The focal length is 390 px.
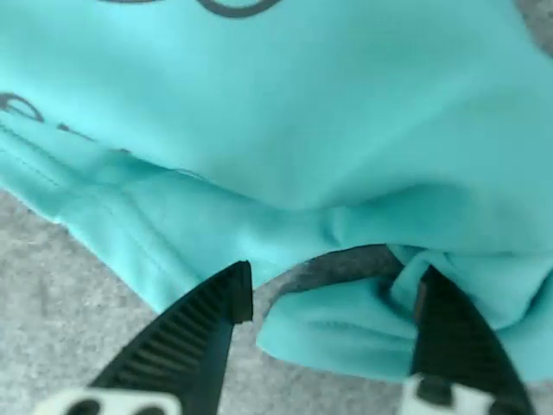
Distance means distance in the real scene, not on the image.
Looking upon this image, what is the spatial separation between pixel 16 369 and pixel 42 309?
33 millimetres

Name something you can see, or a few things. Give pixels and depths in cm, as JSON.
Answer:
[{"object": "teal shirt", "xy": [346, 345], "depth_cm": 13.9}]

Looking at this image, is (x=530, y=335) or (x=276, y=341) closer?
(x=530, y=335)

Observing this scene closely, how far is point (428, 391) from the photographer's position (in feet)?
0.24

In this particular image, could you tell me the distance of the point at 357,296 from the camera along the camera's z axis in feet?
0.43

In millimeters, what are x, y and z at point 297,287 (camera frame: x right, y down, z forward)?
(8, 31, 152)

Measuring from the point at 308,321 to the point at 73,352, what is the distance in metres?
0.10

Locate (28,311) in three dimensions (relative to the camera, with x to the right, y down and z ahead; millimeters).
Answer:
(-96, 40, 152)

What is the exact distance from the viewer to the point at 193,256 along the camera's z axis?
12.9 centimetres

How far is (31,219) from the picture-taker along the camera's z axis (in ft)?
0.46

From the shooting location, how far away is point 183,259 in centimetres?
13.0

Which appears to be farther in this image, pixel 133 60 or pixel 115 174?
pixel 115 174

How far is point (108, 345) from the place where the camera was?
6.22 inches

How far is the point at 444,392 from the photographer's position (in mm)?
74

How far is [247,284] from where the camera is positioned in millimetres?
120

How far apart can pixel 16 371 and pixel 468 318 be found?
17.2 centimetres

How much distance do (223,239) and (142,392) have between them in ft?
0.18

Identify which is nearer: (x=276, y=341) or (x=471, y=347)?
(x=471, y=347)
